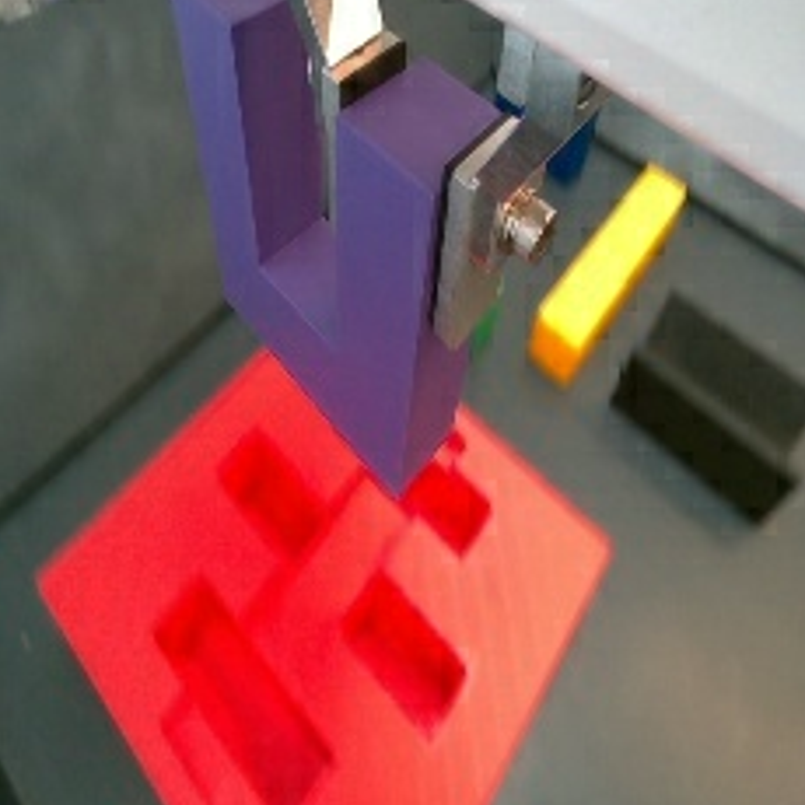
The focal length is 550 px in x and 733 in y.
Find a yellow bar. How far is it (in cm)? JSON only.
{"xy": [593, 292], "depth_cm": 43.5}
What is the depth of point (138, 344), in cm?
41.7
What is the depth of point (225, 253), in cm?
20.7
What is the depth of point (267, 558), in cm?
30.6
